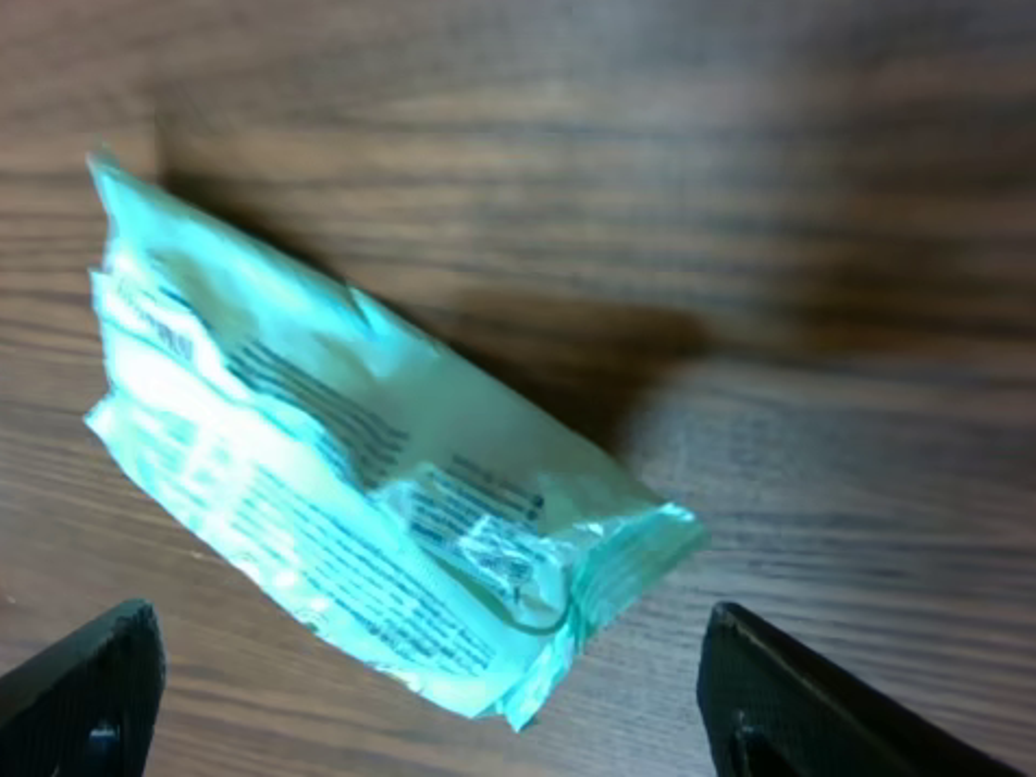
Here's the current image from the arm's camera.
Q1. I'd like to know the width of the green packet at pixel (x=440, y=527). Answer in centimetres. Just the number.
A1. 6.0

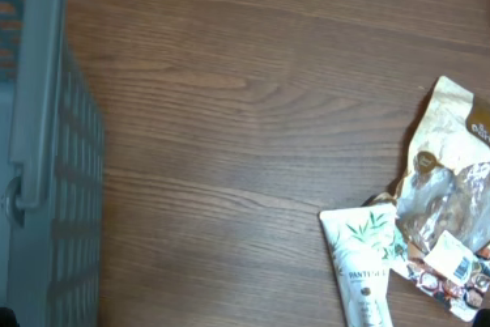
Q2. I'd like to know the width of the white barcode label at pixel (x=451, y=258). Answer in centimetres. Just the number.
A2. 4.7

